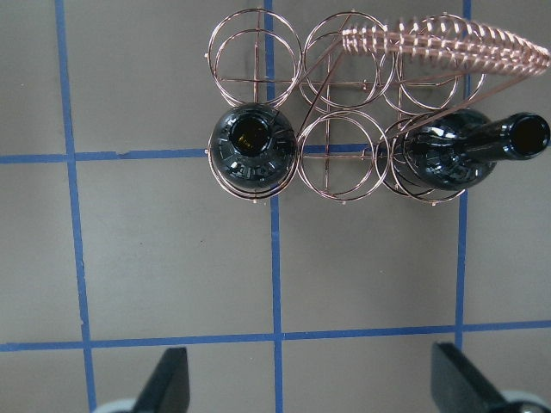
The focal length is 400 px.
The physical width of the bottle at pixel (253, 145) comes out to 7.4 cm.
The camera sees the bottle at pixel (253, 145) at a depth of 23.4 cm.
